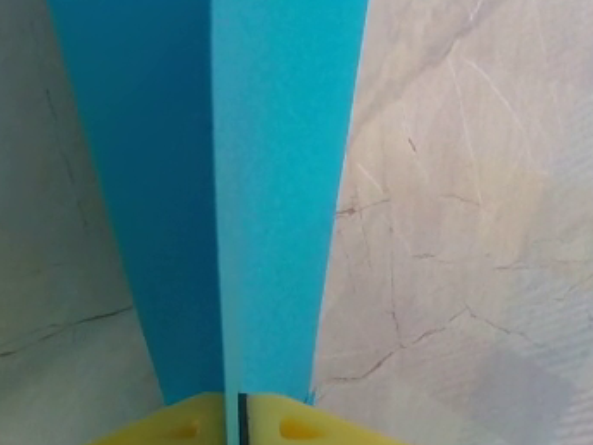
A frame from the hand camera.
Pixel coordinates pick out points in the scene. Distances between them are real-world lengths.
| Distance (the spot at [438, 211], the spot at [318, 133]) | 62mm |
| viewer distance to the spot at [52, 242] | 95mm |
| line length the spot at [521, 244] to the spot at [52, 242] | 175mm |
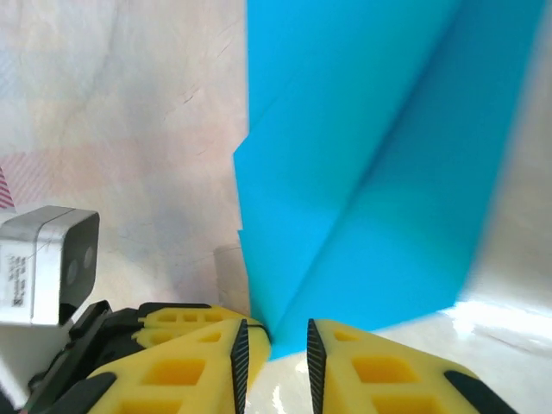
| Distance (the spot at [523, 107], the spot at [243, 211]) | 116mm |
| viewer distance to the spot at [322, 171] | 130mm |
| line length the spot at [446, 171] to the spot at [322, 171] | 44mm |
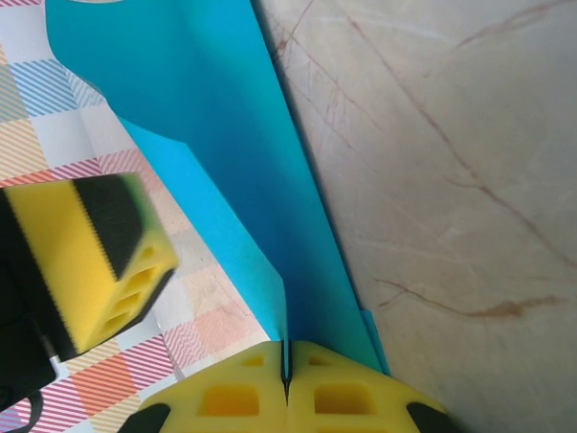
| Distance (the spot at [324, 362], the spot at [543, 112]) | 60mm |
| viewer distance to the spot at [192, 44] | 83mm |
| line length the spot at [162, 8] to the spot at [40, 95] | 650mm |
